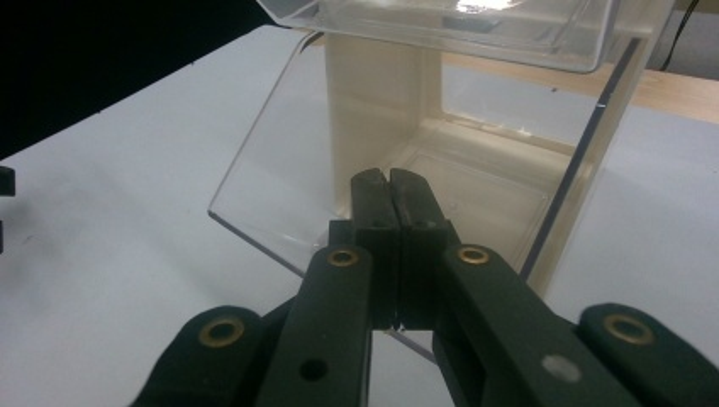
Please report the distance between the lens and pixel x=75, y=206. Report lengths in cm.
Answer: 30 centimeters
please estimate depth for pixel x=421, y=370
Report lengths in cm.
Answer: 18 centimeters
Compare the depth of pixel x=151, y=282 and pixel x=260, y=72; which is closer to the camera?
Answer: pixel x=151, y=282
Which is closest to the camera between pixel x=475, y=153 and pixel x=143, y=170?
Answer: pixel x=475, y=153
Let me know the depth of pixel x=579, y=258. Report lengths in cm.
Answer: 20 centimeters
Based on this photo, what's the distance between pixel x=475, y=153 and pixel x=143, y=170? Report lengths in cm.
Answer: 28 centimeters
